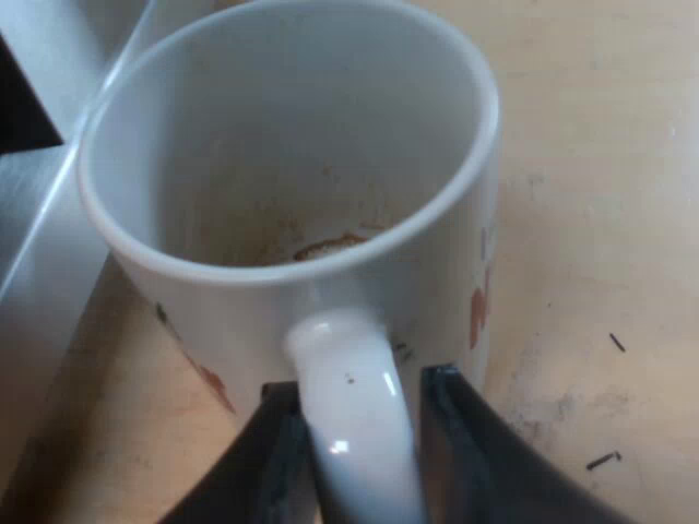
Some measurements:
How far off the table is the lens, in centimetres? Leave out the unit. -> 17.9
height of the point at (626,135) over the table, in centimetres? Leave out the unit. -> 0.0
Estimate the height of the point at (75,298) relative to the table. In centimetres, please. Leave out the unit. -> 2.9
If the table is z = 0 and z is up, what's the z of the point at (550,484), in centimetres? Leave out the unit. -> 10.4
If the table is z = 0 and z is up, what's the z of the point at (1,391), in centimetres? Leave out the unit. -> 3.9
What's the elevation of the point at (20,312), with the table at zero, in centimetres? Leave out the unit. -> 4.4
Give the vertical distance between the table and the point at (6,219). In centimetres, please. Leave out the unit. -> 5.4
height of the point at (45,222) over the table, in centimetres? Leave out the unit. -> 5.0
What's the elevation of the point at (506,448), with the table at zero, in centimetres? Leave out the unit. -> 9.9
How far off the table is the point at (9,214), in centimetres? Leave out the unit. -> 5.4
